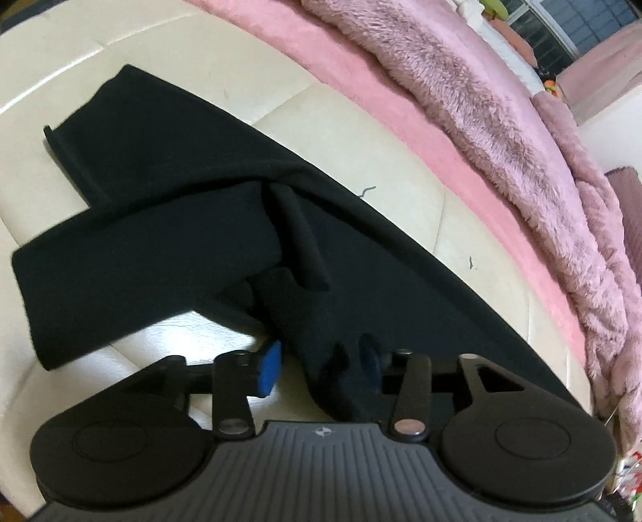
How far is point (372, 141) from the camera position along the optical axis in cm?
28.8

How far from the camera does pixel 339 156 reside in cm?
25.3

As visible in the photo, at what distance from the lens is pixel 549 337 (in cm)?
35.9

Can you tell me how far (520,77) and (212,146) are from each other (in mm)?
2136

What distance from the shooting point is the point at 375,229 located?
203 millimetres

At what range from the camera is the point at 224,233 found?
0.506ft

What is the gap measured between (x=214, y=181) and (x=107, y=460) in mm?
150

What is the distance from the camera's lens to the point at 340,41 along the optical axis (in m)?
0.306

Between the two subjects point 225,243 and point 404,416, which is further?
point 225,243

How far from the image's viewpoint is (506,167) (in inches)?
13.68

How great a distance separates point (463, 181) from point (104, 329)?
15.90 inches

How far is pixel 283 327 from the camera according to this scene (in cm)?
15.4

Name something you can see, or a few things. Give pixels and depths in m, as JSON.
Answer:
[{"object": "cream cushion", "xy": [249, 92], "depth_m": 0.234}]

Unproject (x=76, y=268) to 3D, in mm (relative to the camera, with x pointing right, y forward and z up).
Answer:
(-126, 116, 0)

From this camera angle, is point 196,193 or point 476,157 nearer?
point 196,193

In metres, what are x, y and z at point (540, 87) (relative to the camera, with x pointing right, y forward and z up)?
(1.506, 1.351, 1.237)

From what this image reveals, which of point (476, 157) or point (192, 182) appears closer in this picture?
point (192, 182)

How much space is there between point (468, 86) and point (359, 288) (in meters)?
0.323
